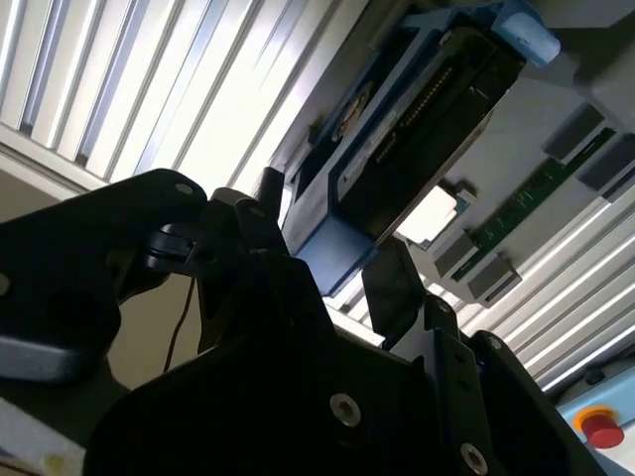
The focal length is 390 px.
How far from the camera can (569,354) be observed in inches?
14.30

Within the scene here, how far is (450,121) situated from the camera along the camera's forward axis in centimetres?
11.0

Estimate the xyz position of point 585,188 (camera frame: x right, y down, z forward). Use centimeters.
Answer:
(18.9, -3.4, 27.3)

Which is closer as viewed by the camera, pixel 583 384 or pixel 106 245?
pixel 106 245

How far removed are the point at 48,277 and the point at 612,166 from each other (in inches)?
11.81

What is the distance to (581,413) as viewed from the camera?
1.152 feet

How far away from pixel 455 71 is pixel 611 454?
43.7 centimetres

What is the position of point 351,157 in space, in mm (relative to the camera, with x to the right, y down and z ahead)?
(12, -29, 142)

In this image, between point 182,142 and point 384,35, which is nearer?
point 384,35

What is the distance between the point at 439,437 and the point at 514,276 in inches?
9.69

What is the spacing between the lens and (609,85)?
116mm

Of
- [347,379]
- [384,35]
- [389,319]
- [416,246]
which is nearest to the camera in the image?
[347,379]

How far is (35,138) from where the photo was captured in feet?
0.907

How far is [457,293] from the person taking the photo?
0.310 meters

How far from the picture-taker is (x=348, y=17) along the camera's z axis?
0.755 ft

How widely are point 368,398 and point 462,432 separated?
0.062ft

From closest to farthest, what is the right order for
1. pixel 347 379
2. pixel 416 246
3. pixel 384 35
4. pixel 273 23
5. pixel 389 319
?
pixel 347 379, pixel 389 319, pixel 384 35, pixel 273 23, pixel 416 246

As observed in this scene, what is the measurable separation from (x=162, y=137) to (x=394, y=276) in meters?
0.210

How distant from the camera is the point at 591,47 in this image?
12.3cm

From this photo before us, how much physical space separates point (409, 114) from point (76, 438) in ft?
0.343

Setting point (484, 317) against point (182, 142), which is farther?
point (484, 317)

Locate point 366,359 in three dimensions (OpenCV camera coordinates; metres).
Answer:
(0.010, 0.026, 0.083)

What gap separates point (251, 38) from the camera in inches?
9.47
